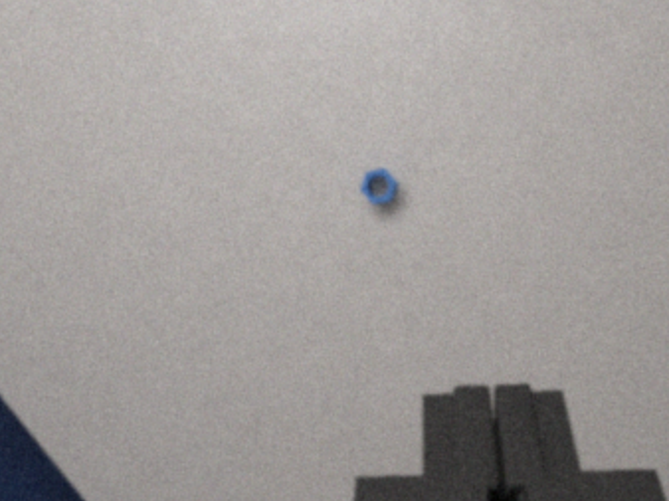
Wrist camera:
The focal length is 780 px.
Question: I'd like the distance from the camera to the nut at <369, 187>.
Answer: 15.4 inches

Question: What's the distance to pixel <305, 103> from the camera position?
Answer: 16.0 inches

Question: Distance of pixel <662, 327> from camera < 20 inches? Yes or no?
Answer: Yes

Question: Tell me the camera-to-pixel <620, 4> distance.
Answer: 14.3 inches

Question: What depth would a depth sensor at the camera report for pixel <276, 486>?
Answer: 16.3 inches

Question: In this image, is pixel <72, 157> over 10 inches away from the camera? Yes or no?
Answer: Yes

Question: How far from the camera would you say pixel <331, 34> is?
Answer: 15.8 inches

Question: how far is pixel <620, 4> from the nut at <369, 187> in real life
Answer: 5.8 inches

